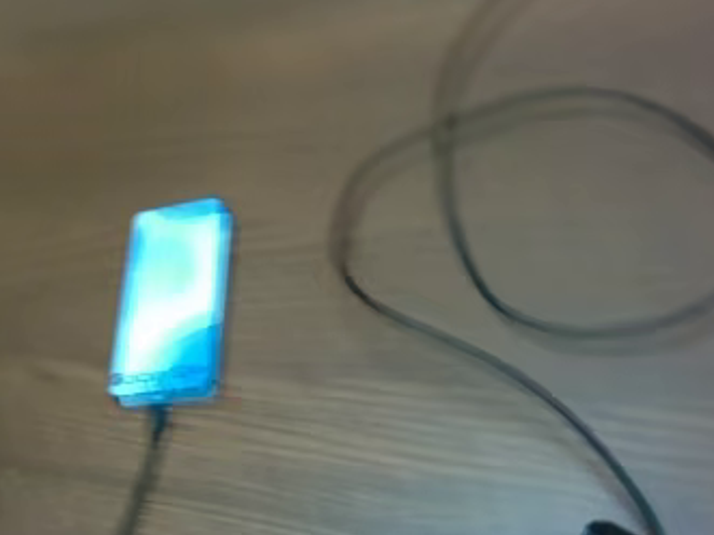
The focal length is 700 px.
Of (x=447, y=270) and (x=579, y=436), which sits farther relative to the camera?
(x=447, y=270)

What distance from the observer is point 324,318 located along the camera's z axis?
0.455 meters

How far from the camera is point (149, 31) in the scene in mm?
680

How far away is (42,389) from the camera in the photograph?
0.466m

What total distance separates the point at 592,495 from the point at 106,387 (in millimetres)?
301

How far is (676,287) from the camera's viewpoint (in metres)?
0.422

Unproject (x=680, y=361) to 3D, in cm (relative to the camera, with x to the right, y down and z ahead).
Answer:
(16.7, 5.0, 39.8)

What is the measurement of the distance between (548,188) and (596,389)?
0.460 feet

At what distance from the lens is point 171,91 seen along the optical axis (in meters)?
0.618

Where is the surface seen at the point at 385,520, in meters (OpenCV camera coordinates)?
(0.014, 0.136, 0.377)

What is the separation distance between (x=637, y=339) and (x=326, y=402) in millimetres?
174

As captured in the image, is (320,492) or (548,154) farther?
(548,154)

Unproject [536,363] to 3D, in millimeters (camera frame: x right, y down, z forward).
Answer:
(98, 54, 412)

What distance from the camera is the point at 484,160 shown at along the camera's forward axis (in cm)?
50.0

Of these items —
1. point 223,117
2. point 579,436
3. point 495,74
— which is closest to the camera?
point 579,436

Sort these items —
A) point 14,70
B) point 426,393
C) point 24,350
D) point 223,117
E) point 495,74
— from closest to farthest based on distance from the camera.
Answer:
point 426,393, point 24,350, point 495,74, point 223,117, point 14,70

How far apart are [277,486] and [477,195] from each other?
230 millimetres

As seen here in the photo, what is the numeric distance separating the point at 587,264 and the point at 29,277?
40.5 cm

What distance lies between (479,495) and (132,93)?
0.462 m

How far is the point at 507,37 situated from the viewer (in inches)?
22.10

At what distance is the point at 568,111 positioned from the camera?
51.0 centimetres

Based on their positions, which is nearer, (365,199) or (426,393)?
(426,393)

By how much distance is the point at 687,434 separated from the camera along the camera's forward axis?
377 mm
